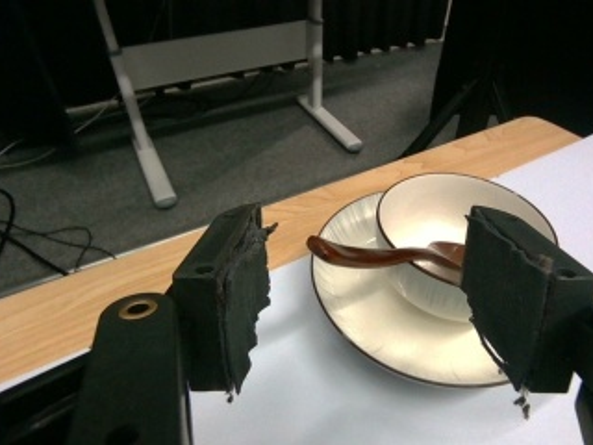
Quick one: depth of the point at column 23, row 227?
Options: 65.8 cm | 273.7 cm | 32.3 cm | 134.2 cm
134.2 cm
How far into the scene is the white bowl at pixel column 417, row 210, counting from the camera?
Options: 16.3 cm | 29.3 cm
29.3 cm
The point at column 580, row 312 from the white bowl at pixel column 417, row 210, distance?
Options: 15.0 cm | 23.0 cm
23.0 cm
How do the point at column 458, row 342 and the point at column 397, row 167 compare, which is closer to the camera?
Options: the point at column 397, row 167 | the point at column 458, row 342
the point at column 458, row 342
